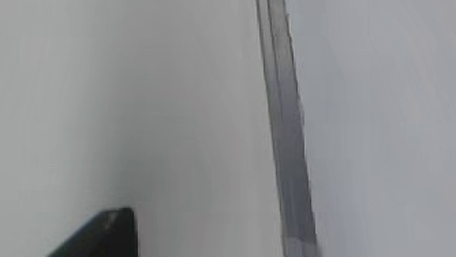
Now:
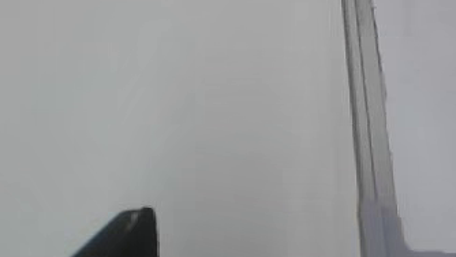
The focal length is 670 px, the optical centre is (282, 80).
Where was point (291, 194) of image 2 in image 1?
[218, 231]
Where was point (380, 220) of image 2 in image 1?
[302, 254]
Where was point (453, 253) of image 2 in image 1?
out of view
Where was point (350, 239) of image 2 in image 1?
out of view
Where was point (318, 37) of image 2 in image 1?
[235, 52]
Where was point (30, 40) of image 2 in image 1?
out of view
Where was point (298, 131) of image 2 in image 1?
[221, 162]
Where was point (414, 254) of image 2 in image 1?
out of view
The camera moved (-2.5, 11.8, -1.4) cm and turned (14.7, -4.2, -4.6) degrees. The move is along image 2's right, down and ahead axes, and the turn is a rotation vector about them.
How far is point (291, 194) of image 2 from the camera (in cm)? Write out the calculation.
In image 1: (218, 231)
Lens distortion: small
With the camera's turn undone = (218, 231) rotated by (-14.7, 4.2, 4.6) degrees = (243, 421)
Parallax in y = 421 - 194 = 227 px
Pixels from centre = 421 - 80 = 341 px
Depth = (focal length * move down - pixels from centre * move ahead) / parallax = (670 * 11.8 - 341 * (-1.4)) / 227 = (7906 - (-477.4)) / 227 = 8383.4 / 227 = 36.9 cm
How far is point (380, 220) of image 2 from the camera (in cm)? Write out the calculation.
In image 1: (302, 254)
Lens distortion: small
With the camera's turn undone = (302, 254) rotated by (-14.7, 4.2, 4.6) degrees = (333, 460)
Parallax in y = 460 - 220 = 240 px
Pixels from centre = 460 - 80 = 380 px
Depth = (focal length * move down - pixels from centre * move ahead) / parallax = (670 * 11.8 - 380 * (-1.4)) / 240 = (7906 - (-532)) / 240 = 8438 / 240 = 35.2 cm
